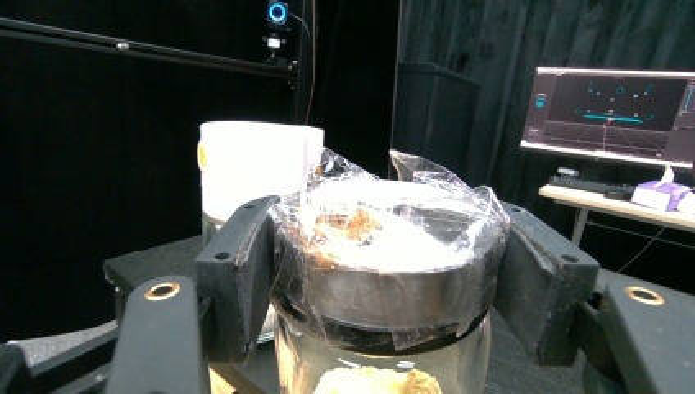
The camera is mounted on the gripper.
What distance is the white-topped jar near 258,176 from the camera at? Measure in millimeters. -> Approximately 183 mm.
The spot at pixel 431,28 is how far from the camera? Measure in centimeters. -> Approximately 208.4 cm.
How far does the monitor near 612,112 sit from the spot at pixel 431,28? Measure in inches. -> Approximately 42.6 in.
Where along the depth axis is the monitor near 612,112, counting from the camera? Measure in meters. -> Approximately 1.435 m.
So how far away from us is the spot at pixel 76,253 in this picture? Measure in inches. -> Approximately 43.0 in.
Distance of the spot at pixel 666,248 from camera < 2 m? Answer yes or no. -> Yes.
